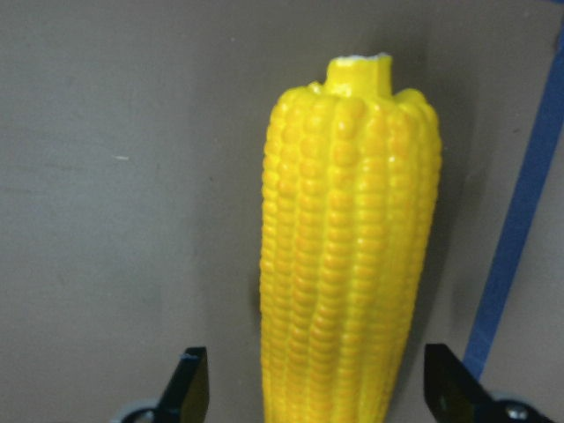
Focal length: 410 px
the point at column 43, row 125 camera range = 5.6 in
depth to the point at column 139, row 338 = 6.8 in
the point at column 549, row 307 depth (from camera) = 6.3 in
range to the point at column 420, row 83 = 5.3 in
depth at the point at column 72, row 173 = 5.8 in
